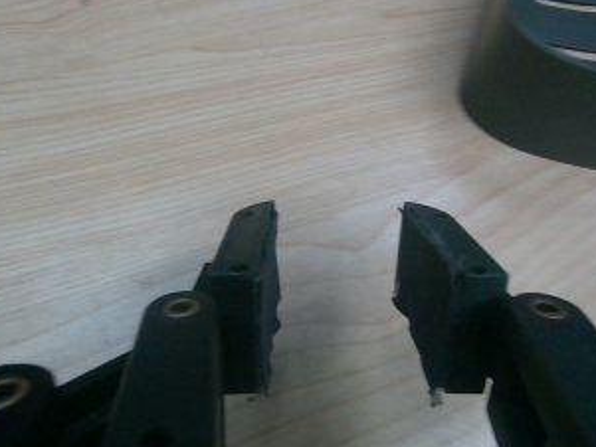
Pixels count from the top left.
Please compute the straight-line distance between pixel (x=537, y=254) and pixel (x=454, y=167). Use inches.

about 1.7 in

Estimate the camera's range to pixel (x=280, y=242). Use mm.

about 138 mm

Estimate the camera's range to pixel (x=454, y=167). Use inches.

about 6.4 in

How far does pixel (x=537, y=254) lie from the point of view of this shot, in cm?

about 14.5 cm

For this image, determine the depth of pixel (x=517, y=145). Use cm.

about 16.7 cm

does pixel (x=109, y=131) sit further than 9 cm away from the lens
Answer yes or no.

yes

